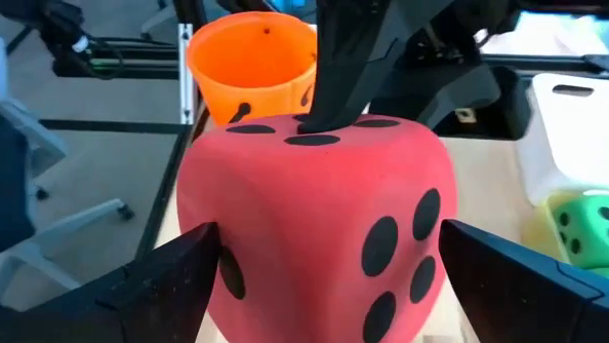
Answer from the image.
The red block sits 3 inches from the camera.
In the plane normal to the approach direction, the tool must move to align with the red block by 0 inches left and 1 inch up.
